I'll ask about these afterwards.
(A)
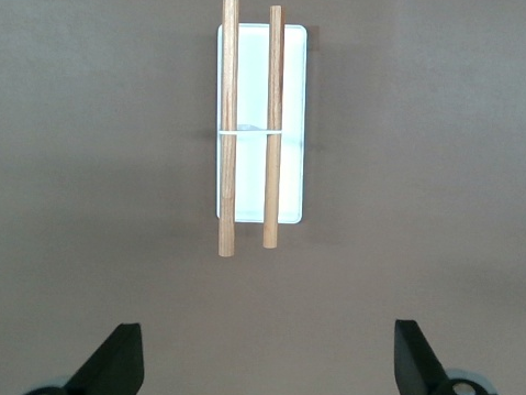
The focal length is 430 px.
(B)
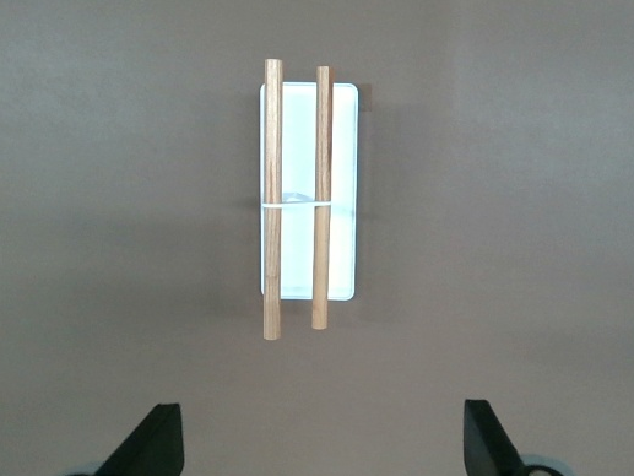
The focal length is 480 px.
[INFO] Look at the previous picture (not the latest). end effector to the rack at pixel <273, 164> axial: 27 cm
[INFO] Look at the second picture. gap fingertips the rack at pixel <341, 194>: 38 cm
